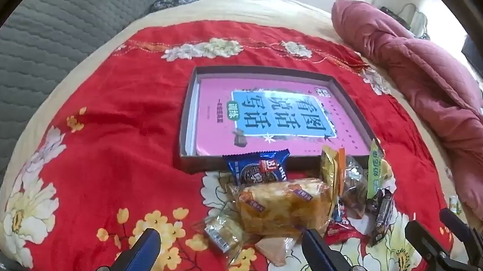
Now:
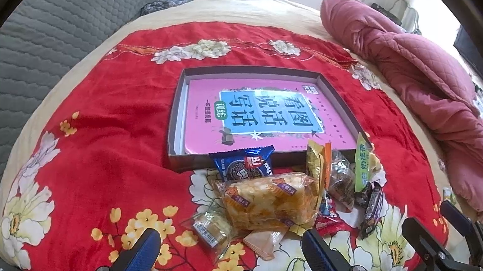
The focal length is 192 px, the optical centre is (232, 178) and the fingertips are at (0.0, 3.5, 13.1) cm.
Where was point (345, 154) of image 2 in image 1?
[358, 160]
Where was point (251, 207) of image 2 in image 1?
[266, 213]
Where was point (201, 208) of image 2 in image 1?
[212, 211]
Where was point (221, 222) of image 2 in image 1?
[234, 227]
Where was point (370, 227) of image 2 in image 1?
[380, 235]
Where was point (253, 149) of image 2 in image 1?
[268, 153]
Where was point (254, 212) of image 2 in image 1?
[268, 218]
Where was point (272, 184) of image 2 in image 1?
[289, 190]
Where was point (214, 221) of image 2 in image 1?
[226, 225]
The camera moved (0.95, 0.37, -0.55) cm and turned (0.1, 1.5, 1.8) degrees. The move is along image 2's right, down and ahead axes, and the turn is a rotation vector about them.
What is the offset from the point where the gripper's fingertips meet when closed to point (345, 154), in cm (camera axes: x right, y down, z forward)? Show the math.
Same point in image 1: (358, 160)
Lens distortion: too large to triangulate
Depth by eye ≈ 24.4 cm
Right of the camera ≈ 16.5 cm
Down from the camera ≈ -3.5 cm
From the fingertips = (right, down, depth) − fingertips = (16.5, -3.5, 24.4) − (0.0, 3.5, 13.1) = (16.5, -7.0, 11.3) cm
Between the fingers? no
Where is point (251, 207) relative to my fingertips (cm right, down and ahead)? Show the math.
Same point in image 1: (266, 213)
Lens distortion: small
With the camera's turn undone = (266, 213) rotated by (-0.1, -1.5, -1.8) degrees = (262, 212)
Parallax in x = 262 − 251 = 11 px
Pixels from centre = 262 − 232 = 30 px
Depth = (focal length × move right − pixels from centre × move ahead) / parallax = (192 × 0.95 − 30 × (-0.55)) / 11 = (182.4 − (-16.5)) / 11 = 198.9 / 11 = 18.1 cm
Right of the camera = (x − centre x) × depth / focal length = (251 − 232) × 18.1 / 192 = 1.8 cm
Down from the camera = (y − centre y) × depth / focal length = (207 − 178) × 18.1 / 192 = 2.7 cm
From the fingertips = (right, down, depth) − fingertips = (1.8, 2.7, 18.1) − (0.0, 3.5, 13.1) = (1.8, -0.8, 5.0) cm
Between the fingers? no
